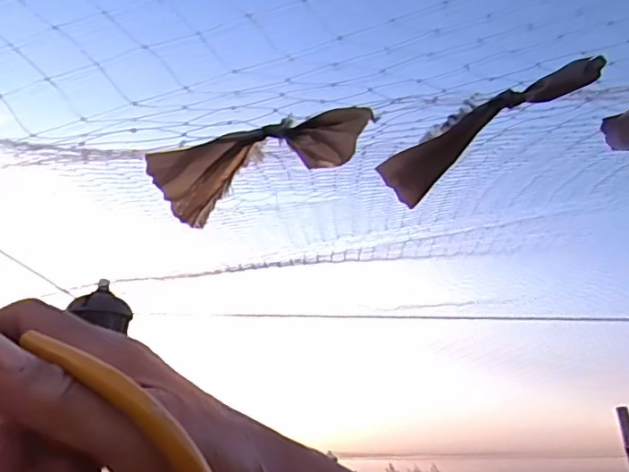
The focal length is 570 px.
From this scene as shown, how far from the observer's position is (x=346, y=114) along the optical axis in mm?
243

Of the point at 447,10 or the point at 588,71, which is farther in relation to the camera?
the point at 588,71

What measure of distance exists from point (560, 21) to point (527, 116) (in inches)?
3.62

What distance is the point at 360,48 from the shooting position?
0.236m

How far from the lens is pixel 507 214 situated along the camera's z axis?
0.713 metres

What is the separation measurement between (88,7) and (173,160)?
72mm

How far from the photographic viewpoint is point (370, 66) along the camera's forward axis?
0.801ft

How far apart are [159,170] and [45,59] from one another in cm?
6.5

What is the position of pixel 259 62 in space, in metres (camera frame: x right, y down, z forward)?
(-0.022, -0.070, 0.232)

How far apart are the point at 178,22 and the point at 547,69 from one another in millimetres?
168

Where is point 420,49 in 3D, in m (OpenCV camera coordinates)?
(0.044, -0.078, 0.241)

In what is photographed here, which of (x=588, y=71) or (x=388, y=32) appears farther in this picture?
(x=588, y=71)

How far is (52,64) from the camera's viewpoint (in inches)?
9.09

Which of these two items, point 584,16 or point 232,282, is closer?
point 584,16

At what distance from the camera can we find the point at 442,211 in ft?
2.245

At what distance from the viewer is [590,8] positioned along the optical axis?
0.791 feet

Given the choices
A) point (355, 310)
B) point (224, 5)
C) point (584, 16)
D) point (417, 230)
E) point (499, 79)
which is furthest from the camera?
point (355, 310)

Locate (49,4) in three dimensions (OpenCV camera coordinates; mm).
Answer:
(-105, -92, 227)

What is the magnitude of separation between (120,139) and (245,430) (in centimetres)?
12.9

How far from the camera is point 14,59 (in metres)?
0.234

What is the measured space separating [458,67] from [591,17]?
0.058 m

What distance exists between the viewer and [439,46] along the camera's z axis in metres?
0.242

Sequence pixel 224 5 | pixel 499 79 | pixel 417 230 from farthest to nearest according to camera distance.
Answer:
pixel 417 230
pixel 499 79
pixel 224 5
